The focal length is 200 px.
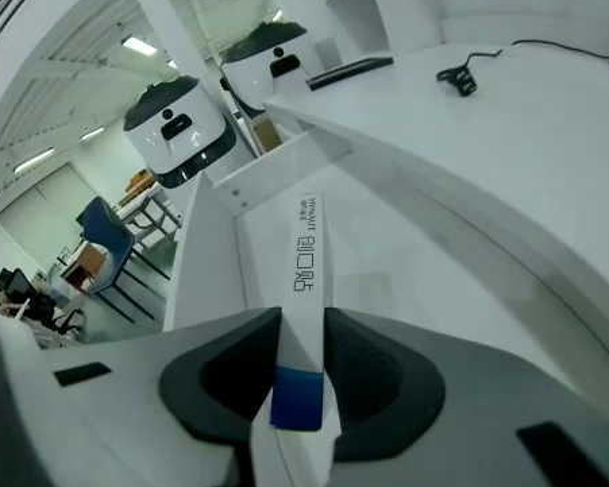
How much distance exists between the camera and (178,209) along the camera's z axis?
1.113 meters

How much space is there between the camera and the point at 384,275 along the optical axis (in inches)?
8.30

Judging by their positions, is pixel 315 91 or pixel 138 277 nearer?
pixel 315 91

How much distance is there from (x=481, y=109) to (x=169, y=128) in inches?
45.68

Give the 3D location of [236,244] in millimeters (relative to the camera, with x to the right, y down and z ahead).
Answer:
(-113, 4, 335)

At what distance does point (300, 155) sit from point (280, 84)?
78.8 centimetres

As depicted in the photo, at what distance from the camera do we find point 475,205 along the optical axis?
3.53 inches

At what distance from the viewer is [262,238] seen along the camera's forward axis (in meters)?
0.327

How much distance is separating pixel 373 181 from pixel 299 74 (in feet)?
3.042

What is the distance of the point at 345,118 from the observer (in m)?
0.196

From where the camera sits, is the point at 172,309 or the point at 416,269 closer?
the point at 172,309

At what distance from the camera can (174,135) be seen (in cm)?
83.1

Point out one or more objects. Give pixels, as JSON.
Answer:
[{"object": "slim white blue-ended box", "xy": [305, 250]}]

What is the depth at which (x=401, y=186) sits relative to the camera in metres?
0.273

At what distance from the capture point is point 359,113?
0.623ft

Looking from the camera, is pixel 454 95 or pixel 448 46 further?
pixel 448 46

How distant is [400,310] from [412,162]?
134mm

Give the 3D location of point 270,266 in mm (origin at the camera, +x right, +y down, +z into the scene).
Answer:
(-47, 32, 284)
